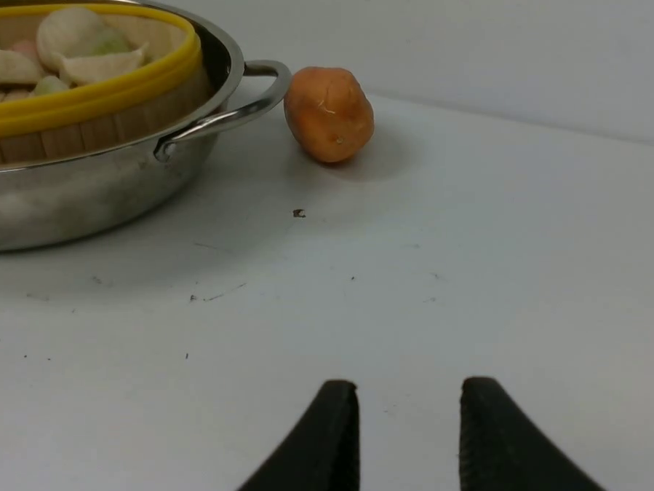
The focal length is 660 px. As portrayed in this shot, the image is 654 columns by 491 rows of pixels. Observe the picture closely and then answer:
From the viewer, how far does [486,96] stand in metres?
0.574

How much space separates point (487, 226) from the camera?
0.428 meters

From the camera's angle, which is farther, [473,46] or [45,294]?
[473,46]

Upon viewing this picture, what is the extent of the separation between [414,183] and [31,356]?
26.4cm

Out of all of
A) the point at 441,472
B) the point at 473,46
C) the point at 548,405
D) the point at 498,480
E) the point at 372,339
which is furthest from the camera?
the point at 473,46

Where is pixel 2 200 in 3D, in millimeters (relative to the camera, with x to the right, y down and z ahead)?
(-160, -22, 346)

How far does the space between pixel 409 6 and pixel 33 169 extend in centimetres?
34.8

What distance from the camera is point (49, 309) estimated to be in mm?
361

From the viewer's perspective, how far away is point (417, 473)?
11.01 inches

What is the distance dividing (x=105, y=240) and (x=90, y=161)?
76mm

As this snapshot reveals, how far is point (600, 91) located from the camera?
53.4 cm

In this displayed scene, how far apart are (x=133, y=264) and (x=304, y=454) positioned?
0.322 metres

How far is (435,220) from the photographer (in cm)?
43.2

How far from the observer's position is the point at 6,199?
1.137ft

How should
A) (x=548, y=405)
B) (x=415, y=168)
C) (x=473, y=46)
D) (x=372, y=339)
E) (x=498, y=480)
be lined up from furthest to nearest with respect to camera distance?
(x=473, y=46) → (x=415, y=168) → (x=372, y=339) → (x=548, y=405) → (x=498, y=480)

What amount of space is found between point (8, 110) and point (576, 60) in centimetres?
41.3

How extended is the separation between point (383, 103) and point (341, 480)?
51.7 centimetres

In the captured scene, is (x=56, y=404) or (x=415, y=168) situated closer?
(x=56, y=404)

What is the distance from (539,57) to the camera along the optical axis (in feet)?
1.765

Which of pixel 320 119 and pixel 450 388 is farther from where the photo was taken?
pixel 320 119

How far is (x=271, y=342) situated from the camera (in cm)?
34.2

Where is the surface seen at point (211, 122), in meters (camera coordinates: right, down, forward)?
(-0.064, -0.069, 0.378)

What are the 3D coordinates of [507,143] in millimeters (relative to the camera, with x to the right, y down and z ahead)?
(145, -82, 523)
